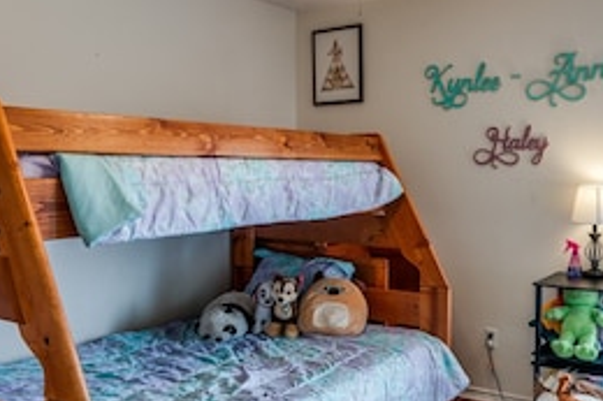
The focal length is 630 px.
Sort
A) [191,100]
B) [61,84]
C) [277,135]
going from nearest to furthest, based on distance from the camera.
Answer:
1. [277,135]
2. [61,84]
3. [191,100]

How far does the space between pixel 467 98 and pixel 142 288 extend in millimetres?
2074

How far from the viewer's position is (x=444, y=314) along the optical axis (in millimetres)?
3099

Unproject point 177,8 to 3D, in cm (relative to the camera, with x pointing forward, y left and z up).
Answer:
(358, 64, 105)

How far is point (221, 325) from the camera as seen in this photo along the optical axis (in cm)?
321

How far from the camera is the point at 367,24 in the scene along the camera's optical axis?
394cm

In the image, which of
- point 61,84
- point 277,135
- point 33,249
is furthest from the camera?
point 61,84

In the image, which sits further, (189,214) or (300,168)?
(300,168)

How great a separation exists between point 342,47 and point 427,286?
1.74 metres

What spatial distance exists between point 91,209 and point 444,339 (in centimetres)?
189

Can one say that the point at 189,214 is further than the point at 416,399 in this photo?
No

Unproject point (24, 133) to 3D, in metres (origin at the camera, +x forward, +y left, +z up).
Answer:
(1.85, 0.73, 0.18)

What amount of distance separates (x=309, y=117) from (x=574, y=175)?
1826mm

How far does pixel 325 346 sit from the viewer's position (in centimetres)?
291

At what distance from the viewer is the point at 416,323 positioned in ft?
10.4

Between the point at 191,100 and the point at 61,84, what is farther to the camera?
the point at 191,100

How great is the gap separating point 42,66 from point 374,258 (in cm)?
184

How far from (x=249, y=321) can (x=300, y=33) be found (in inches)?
79.7

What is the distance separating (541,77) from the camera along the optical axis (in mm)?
3270

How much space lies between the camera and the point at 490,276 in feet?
11.5

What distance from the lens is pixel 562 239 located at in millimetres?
3259

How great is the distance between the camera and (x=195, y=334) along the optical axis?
10.7 ft

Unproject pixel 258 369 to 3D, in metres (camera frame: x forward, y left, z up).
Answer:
(2.66, 0.15, -0.70)
